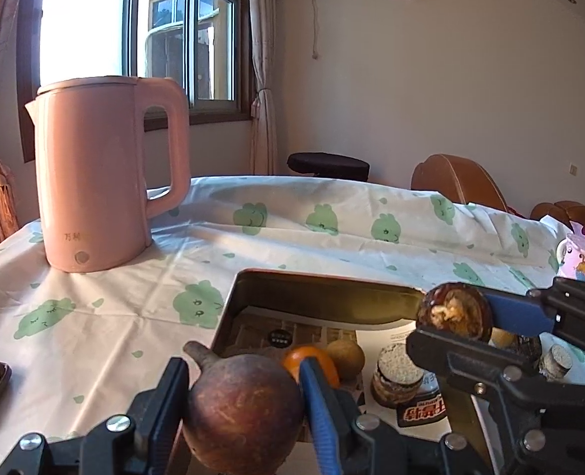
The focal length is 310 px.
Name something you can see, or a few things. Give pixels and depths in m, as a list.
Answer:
- tin tray (332, 298): 0.235 m
- small brown fruit (347, 356): 0.183 m
- brown stemmed fruit (245, 415): 0.078 m

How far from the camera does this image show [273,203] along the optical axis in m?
0.416

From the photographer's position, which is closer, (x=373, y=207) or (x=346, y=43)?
(x=373, y=207)

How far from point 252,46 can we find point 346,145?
110.7 centimetres

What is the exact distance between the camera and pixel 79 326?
20.1 centimetres

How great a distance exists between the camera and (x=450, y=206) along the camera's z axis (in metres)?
0.457

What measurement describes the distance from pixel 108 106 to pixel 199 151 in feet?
5.100

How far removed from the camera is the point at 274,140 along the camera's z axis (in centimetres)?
237.1

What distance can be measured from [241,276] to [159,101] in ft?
0.732

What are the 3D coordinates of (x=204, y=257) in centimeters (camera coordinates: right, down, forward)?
(-9.6, 2.2, 32.5)

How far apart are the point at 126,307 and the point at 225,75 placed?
7.400 ft

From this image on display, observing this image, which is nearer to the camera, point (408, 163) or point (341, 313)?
point (341, 313)

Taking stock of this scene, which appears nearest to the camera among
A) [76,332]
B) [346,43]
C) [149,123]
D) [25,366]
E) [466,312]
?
[466,312]

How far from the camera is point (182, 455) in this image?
4.27 inches

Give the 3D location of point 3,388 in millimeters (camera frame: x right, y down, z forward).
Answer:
(-203, 100, 122)

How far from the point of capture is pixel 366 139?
95.20 inches

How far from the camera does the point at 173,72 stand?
4.919 ft

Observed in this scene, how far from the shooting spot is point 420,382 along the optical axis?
15.9 cm
